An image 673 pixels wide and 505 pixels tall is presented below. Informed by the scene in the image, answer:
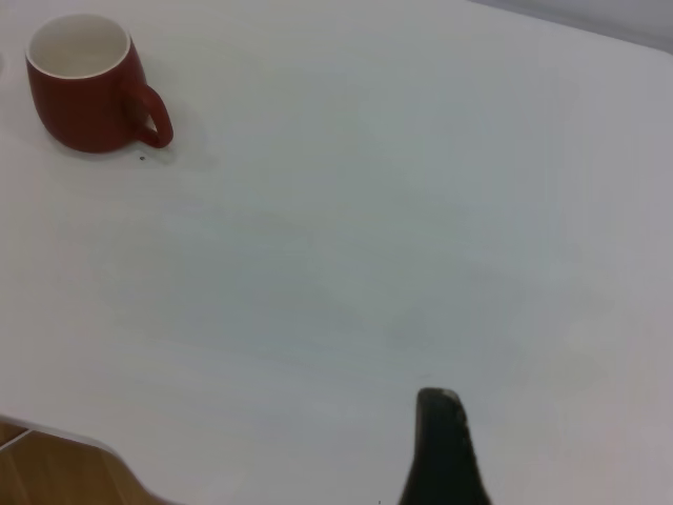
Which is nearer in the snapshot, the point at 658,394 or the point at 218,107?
the point at 658,394

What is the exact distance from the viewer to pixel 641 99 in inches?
26.20

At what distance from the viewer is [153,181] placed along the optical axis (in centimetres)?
56.0

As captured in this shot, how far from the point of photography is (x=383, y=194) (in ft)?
1.89

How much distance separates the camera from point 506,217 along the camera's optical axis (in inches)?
22.55

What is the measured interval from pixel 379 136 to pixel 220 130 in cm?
14.9

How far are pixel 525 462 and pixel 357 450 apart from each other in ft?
0.40

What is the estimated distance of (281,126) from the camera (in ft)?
1.98

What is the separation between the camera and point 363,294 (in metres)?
0.52

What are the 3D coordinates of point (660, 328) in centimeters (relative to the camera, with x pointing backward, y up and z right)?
(-52.8, -5.8, 27.0)

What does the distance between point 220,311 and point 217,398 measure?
0.07 m

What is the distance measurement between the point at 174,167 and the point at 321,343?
21.0 cm

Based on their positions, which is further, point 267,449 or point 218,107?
point 218,107

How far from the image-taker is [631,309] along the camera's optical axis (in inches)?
21.07

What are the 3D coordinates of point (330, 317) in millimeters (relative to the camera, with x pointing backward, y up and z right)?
(-508, -47, 0)

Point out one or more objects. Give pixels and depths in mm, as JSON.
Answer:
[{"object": "mug", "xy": [90, 91], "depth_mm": 506}]

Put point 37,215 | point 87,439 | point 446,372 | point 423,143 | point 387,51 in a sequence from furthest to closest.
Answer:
point 387,51 → point 423,143 → point 37,215 → point 446,372 → point 87,439

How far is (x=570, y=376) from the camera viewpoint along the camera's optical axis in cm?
50.0
